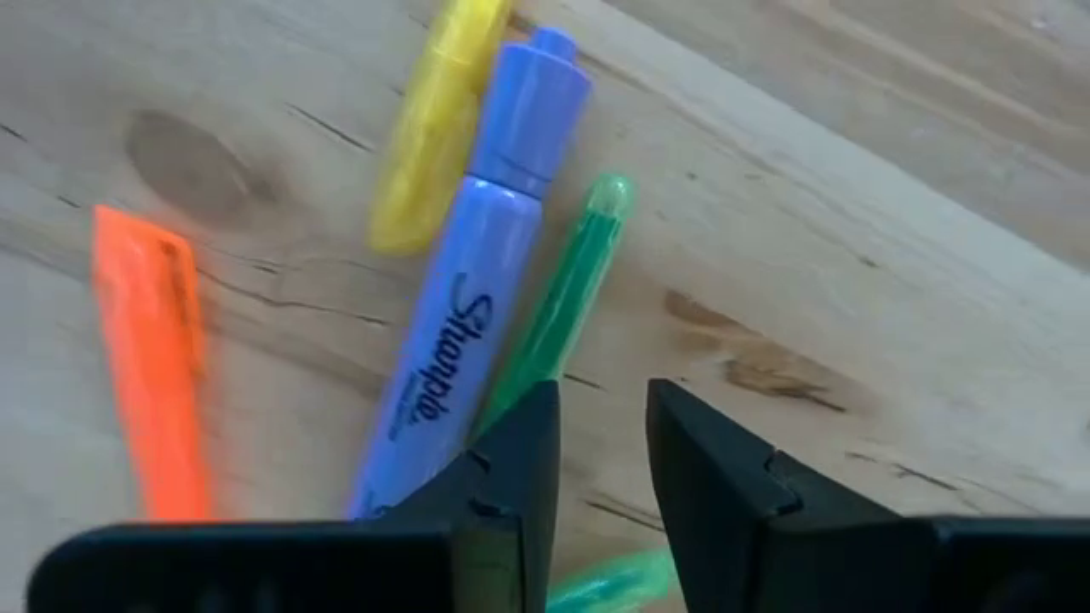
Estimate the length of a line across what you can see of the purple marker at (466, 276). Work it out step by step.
Real span ≈ 1.7 cm
Edges: (430, 264), (515, 294)
Apparent span = √((515 - 430)² + (294 - 264)²) = 90 px
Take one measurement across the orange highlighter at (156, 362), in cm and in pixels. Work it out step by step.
Real span ≈ 1.7 cm
Edges: (111, 368), (200, 358)
Apparent span = √((200 - 111)² + (368 - 358)²) = 90 px
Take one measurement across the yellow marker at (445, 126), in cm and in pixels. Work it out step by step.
Real span ≈ 1.4 cm
Edges: (402, 112), (473, 136)
Apparent span = √((473 - 402)² + (136 - 112)²) = 75 px
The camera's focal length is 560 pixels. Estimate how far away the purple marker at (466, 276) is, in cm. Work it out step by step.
Depth = focal length × real span / apparent span = 560 × 1.7 / 90 = 10.6 cm
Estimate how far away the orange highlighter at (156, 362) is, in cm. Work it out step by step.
Depth = focal length × real span / apparent span = 560 × 1.7 / 90 = 10.6 cm
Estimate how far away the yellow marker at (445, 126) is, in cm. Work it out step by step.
Depth = focal length × real span / apparent span = 560 × 1.4 / 75 = 10.5 cm
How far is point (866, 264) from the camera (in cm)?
11.8
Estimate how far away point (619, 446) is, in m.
0.12
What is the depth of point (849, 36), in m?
0.11
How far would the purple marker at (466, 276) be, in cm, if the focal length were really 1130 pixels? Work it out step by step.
Depth = focal length × real span / apparent span = 1130 × 1.7 / 90 = 21.3 cm
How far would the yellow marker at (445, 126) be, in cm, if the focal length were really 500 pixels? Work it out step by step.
Depth = focal length × real span / apparent span = 500 × 1.4 / 75 = 9.3 cm
